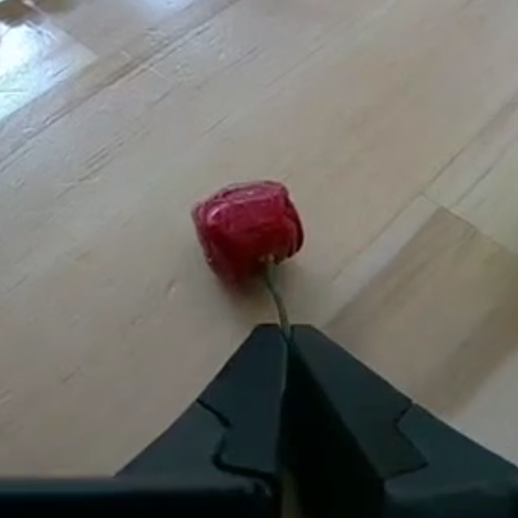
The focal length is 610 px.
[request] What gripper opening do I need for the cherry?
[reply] 0.8 inches
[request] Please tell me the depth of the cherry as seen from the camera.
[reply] 4.4 inches
